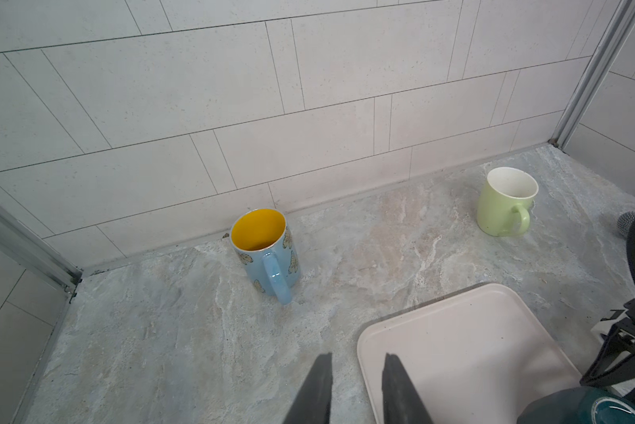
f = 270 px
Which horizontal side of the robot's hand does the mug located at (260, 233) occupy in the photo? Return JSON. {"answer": "left"}
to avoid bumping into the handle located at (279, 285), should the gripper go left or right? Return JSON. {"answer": "right"}
